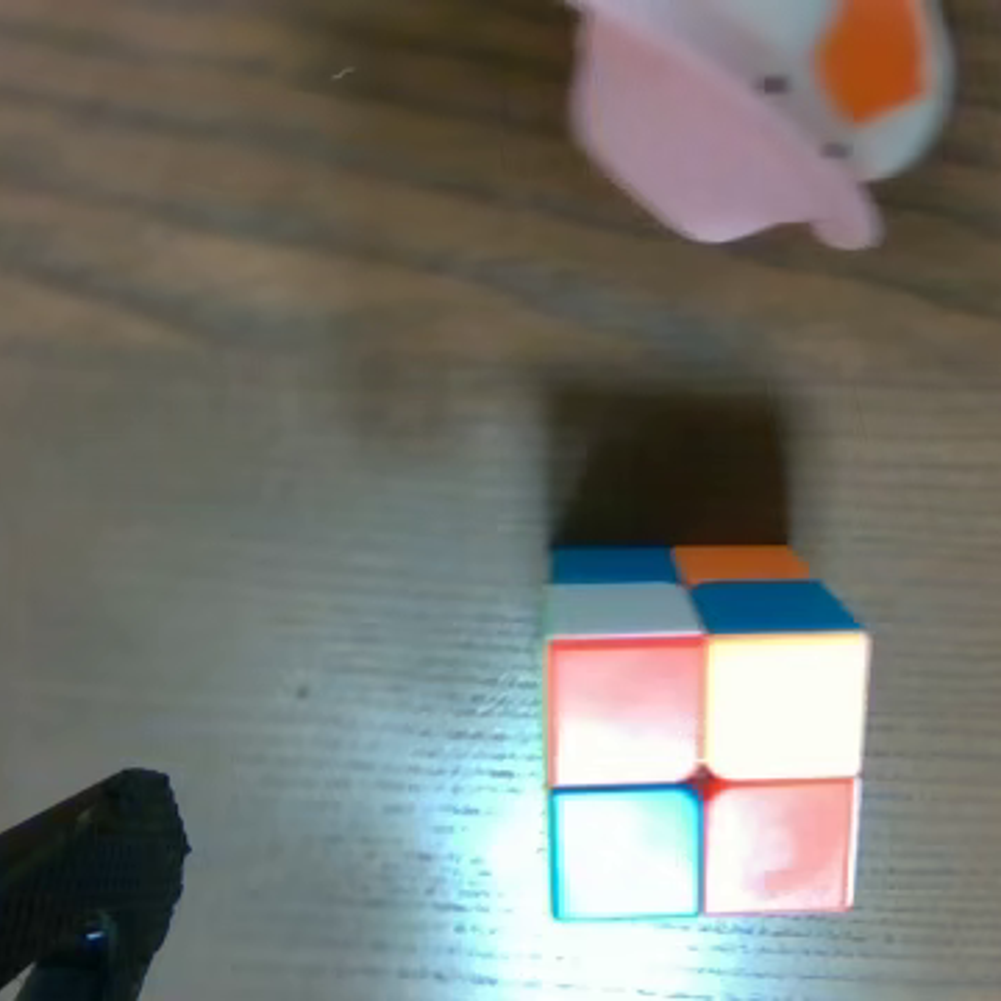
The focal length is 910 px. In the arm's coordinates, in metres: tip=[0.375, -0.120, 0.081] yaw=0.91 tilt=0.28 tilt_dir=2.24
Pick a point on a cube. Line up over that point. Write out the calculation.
Cube: at (699, 735)
Where the gripper would land: (568, 678)
Gap right in the image ≈ 0.020 m
Gap up in the image ≈ -0.010 m
Image right, in the arm's axes = (cos(yaw), sin(yaw)) = (cos(0.91), sin(0.91)) = (0.614, 0.790)
Image up, in the arm's axes = (-sin(yaw), cos(yaw)) = (-0.790, 0.614)
Move = gap right × image right + gap up × image up = 0.020 × (0.614, 0.790) + (-0.010) × (-0.790, 0.614) = (0.020, 0.010) m
Target = tip + move = (0.375, -0.120) + (0.020, 0.010) = (0.395, -0.110) m
Distance to move = √(0.020² + 0.010²) = 0.022 m
Lined up before moving (within 0.02 m)? 0.022 ≥ 0.02, so no
